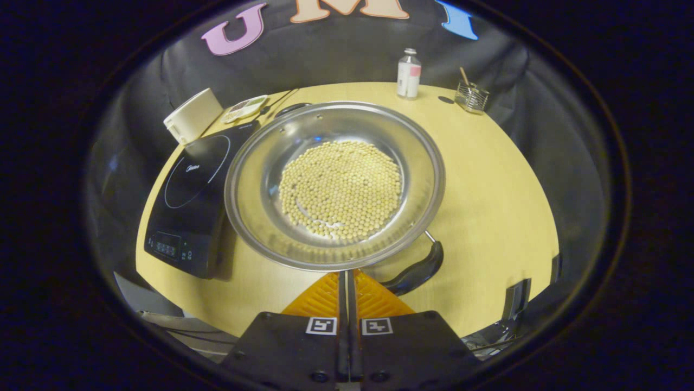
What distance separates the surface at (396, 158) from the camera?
9.5in.
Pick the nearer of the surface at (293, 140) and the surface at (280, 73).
The surface at (293, 140).
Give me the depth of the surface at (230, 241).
8.8in.
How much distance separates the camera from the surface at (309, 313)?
3.1in.
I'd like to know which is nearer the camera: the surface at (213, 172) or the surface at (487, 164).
The surface at (213, 172).
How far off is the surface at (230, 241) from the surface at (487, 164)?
20.0in.
